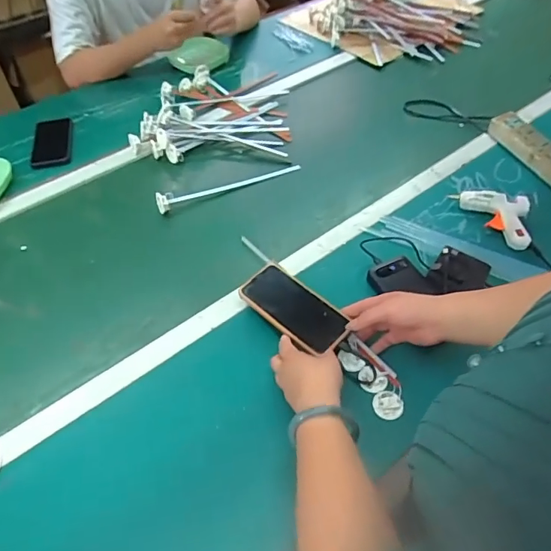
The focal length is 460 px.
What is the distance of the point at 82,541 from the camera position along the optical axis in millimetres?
521

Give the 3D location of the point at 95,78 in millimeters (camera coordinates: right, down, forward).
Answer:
(-454, -496, 1164)

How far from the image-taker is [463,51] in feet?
3.876

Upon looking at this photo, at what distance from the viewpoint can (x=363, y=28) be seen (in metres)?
1.209

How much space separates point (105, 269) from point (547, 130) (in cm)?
90.3

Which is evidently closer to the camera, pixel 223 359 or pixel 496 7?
pixel 223 359

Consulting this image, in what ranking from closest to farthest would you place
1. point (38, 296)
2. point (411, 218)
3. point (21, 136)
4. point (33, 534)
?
point (33, 534) → point (38, 296) → point (411, 218) → point (21, 136)

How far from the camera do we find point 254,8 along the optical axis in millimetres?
1360

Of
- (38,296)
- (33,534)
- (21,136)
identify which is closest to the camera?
(33,534)

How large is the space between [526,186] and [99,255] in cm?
77.0

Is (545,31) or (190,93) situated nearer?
(190,93)

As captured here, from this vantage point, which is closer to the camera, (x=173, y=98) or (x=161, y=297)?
(x=161, y=297)

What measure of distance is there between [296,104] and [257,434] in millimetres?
765

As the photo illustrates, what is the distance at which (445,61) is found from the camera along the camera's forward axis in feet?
3.760

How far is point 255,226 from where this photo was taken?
2.901 ft

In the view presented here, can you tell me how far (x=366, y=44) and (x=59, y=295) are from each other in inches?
37.59

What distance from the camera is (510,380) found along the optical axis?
10.88 inches

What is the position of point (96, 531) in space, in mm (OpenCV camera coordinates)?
(-210, 300, 529)

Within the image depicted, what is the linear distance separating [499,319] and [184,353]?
1.353 ft

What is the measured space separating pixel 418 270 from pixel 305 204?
10.77 inches

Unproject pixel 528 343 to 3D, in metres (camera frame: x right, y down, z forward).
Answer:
(0.160, 0.043, 0.300)

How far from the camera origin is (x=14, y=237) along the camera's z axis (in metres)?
0.806

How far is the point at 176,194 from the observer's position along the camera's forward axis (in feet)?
2.795
